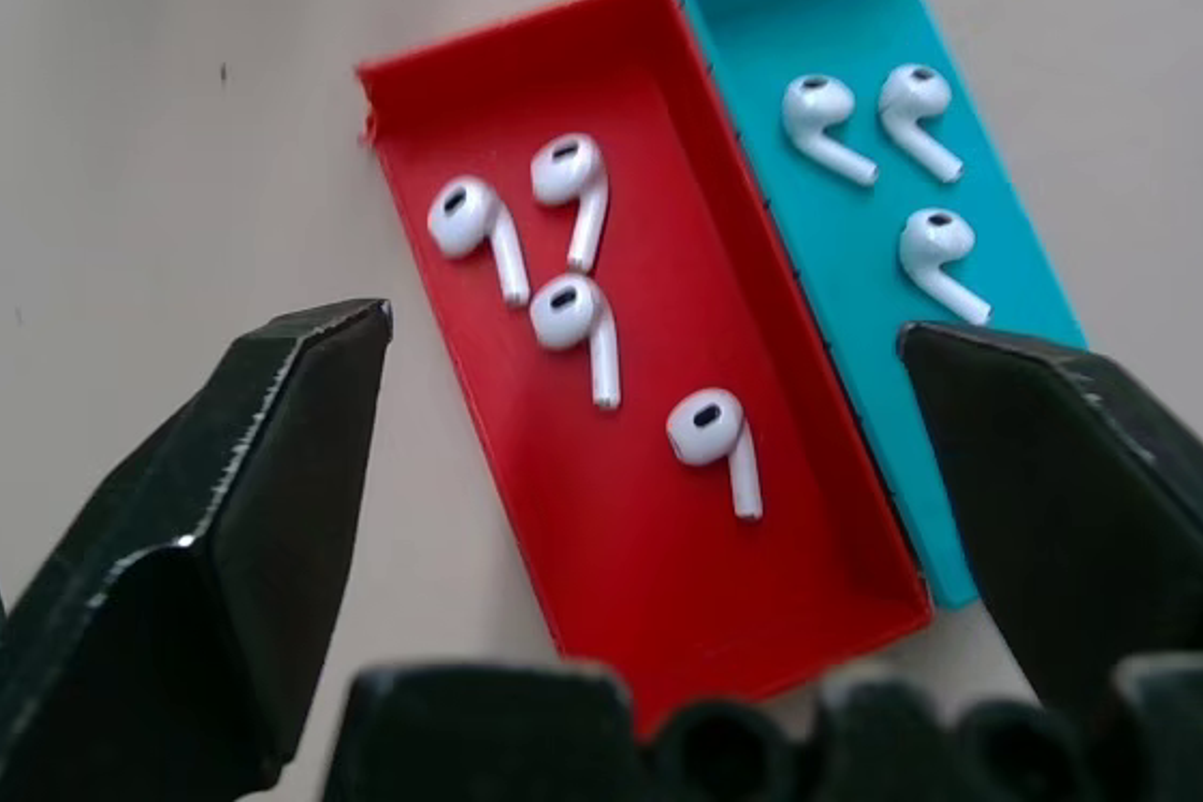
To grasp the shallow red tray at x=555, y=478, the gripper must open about 7.8 cm.
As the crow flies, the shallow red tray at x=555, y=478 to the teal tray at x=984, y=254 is 11.9 cm.
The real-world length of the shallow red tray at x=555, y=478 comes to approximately 15.1 cm.
